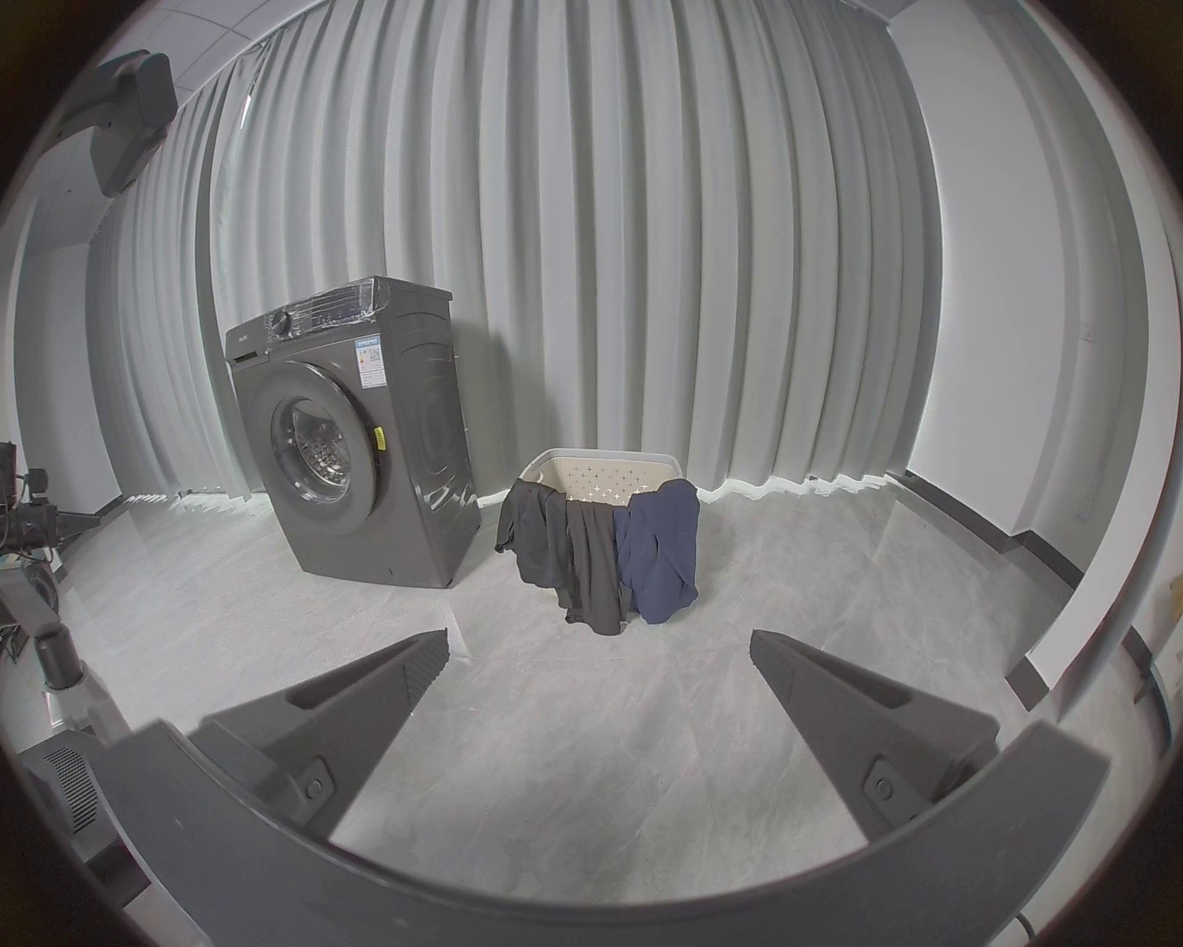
Prompt: Distance from camera: which is greater, the cream laundry basket at (604,474) or the dark grey washing machine at (352,433)? Use a full sentence.
Response: Comparing the dark grey washing machine at (352,433) and the cream laundry basket at (604,474), the more distant object is the cream laundry basket.

Prompt: need width of the navy garment at (659,549)
Use a full sentence.
Response: Edge to edge, the navy garment at (659,549) spans 0.173 m.

Prompt: Depth estimate for the navy garment at (659,549), please. Use a full sentence.
Response: The navy garment at (659,549) appears at a camera distance of 0.664 m.

